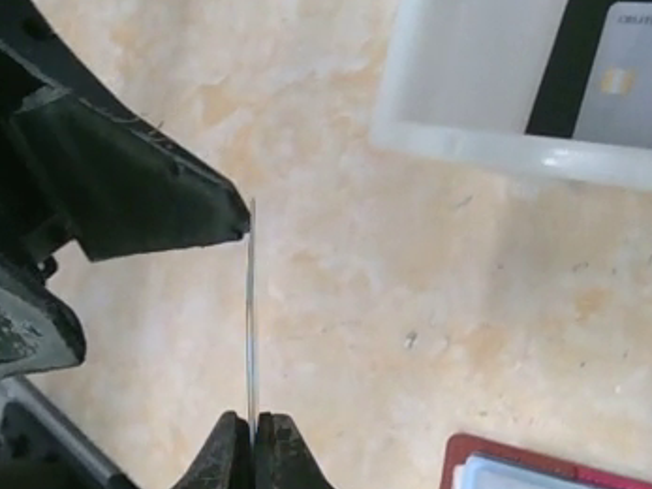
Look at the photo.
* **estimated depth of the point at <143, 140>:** 188 millimetres
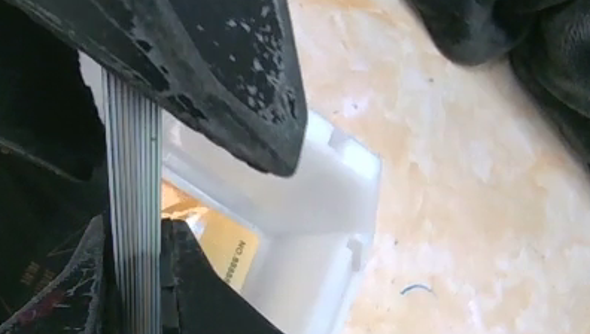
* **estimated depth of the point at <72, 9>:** 65 millimetres
